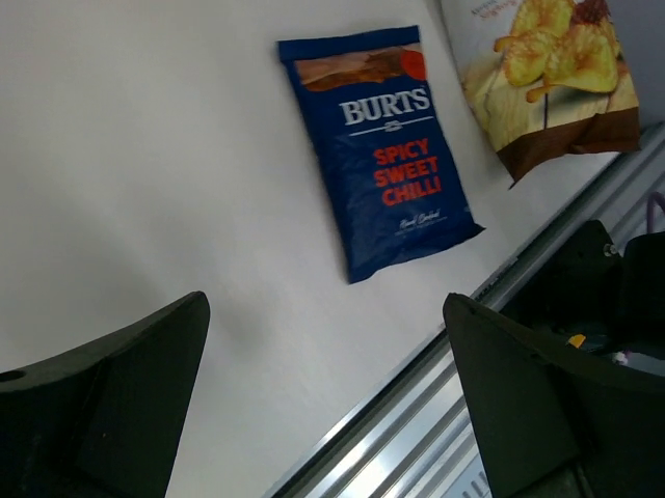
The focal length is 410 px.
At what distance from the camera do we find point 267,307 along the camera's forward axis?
11.89 inches

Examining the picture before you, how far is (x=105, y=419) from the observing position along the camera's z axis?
0.08 metres

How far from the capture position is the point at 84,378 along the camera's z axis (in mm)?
75

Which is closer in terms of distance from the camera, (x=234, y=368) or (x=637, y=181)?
(x=234, y=368)

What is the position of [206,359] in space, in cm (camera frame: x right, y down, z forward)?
(-9.0, 7.5, 28.3)

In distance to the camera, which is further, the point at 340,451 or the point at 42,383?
the point at 340,451

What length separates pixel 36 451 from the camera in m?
0.06

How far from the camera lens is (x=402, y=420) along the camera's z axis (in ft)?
1.09

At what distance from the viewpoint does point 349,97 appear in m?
0.32

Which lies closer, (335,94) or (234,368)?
(234,368)

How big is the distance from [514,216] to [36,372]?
403 millimetres

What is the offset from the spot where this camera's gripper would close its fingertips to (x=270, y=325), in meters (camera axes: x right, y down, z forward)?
(-0.045, 0.035, 0.152)

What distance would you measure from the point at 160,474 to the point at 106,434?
34 mm

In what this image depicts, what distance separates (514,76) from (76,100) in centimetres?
34.5

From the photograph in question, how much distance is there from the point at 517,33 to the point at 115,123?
1.082ft

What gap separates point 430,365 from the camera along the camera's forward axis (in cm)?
34.8

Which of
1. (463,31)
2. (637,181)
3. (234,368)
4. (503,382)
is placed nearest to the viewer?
(503,382)

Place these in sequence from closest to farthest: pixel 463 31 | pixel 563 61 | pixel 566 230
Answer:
pixel 563 61 → pixel 463 31 → pixel 566 230

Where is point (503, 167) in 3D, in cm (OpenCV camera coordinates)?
(16.8, -8.5, 40.0)

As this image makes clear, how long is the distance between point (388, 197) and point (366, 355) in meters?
0.13

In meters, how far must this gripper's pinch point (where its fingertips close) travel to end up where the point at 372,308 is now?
0.19

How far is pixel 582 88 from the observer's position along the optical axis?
339 millimetres

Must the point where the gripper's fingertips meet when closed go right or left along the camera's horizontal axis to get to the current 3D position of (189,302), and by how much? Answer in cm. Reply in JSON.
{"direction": "left", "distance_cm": 4.5}

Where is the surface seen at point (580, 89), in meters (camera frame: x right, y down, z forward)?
(0.208, -0.138, 0.339)

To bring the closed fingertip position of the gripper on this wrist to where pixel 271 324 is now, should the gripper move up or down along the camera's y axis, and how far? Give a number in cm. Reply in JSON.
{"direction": "down", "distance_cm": 3.4}

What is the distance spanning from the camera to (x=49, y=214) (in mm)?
258

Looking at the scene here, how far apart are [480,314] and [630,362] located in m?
0.42
